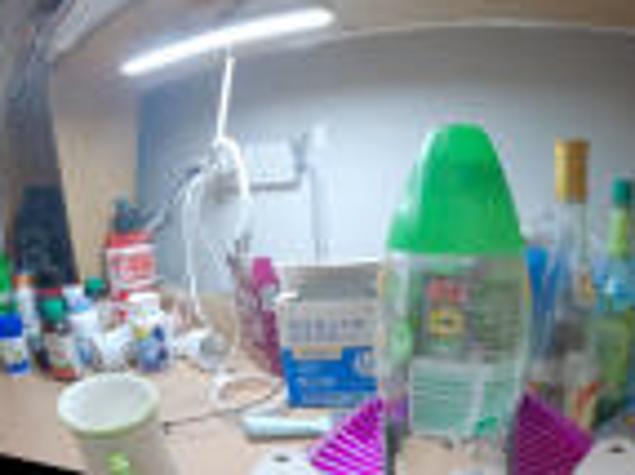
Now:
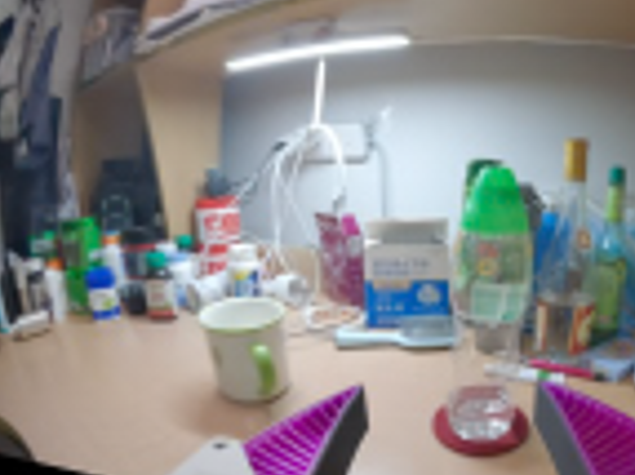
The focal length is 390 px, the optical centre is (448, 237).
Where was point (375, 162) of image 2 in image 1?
[306, 189]
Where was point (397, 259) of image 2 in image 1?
[320, 319]
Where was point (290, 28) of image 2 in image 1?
[190, 14]
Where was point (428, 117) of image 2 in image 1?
[369, 131]
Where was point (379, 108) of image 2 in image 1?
[313, 123]
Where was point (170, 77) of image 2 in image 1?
[83, 91]
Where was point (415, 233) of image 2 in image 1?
[345, 282]
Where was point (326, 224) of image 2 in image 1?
[237, 268]
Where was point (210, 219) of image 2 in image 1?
[119, 260]
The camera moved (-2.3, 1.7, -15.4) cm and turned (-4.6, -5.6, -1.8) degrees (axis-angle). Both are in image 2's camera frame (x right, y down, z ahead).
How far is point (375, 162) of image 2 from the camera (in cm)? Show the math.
Match in image 1: (306, 189)
Lens distortion: too large to triangulate
Depth by eye: about 79.4 cm
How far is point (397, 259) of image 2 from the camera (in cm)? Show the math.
Match in image 1: (320, 319)
Lens distortion: too large to triangulate
Depth by eye: about 54.2 cm
